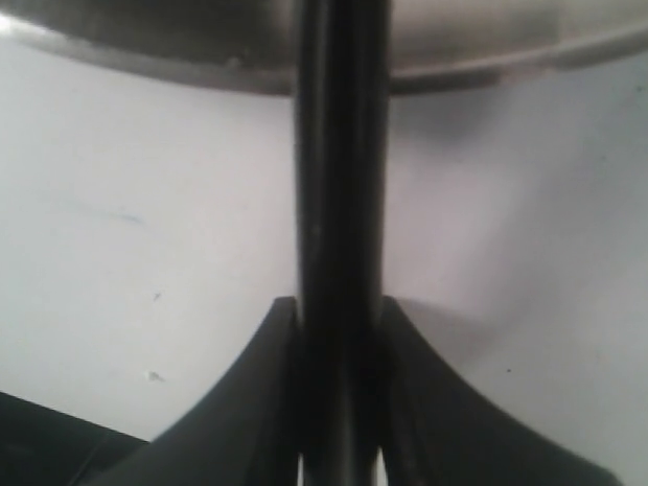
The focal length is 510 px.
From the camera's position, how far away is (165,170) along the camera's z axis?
0.116m

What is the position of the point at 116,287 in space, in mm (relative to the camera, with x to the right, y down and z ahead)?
(-56, 12, 141)

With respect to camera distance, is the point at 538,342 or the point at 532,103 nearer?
the point at 532,103

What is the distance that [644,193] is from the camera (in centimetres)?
10.6

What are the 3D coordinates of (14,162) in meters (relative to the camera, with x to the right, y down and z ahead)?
(-0.071, -0.019, 0.119)

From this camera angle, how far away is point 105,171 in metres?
0.118

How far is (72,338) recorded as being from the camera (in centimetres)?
15.6

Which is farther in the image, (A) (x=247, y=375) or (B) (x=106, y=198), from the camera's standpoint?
(B) (x=106, y=198)

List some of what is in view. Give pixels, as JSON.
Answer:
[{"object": "knife", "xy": [342, 171]}]

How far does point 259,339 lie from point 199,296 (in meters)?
0.048

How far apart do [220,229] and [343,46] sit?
5.6cm

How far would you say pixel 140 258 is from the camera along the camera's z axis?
0.437 feet

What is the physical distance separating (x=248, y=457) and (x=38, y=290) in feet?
0.354

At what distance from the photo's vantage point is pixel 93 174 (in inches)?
4.67

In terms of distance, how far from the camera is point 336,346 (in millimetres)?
99

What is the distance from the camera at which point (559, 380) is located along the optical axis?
14.5 cm

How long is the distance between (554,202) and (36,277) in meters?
0.132

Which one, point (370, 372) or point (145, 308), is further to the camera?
point (145, 308)
